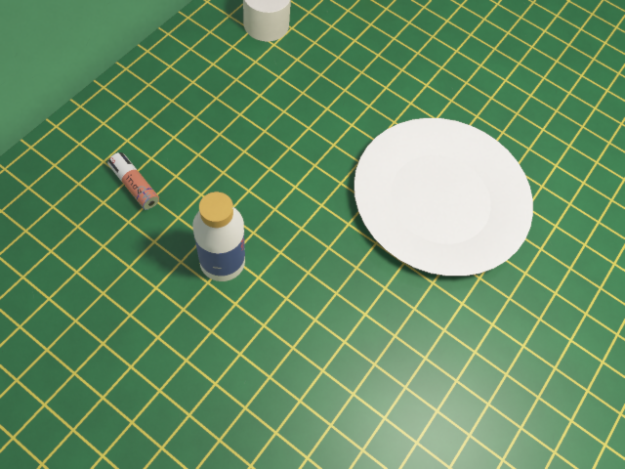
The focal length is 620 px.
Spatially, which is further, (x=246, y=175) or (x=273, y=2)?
(x=273, y=2)

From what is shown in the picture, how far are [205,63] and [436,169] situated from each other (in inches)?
12.41

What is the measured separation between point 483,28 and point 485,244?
1.094ft

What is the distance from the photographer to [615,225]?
727mm

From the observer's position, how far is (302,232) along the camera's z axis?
690mm

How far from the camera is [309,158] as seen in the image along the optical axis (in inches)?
28.87

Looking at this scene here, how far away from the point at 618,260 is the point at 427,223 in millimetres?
222

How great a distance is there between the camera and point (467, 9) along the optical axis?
0.862m

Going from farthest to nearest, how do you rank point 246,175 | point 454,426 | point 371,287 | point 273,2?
1. point 273,2
2. point 246,175
3. point 371,287
4. point 454,426

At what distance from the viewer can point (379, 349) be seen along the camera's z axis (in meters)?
0.639

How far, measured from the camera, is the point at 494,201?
2.367 ft

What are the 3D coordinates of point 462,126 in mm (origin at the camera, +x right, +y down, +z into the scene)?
(180, -130, 751)

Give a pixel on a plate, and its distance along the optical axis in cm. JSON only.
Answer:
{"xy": [443, 196], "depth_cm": 72.1}

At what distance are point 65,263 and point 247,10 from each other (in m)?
0.376

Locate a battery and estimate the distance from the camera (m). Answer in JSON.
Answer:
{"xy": [133, 181], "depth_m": 0.678}

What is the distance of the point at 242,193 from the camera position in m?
0.705

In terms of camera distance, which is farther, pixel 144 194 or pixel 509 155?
pixel 509 155

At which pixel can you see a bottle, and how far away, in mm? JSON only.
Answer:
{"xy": [219, 237], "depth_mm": 575}

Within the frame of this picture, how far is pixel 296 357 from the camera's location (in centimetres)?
62.8

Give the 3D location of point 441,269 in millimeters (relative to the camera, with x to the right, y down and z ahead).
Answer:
(138, 37, 666)
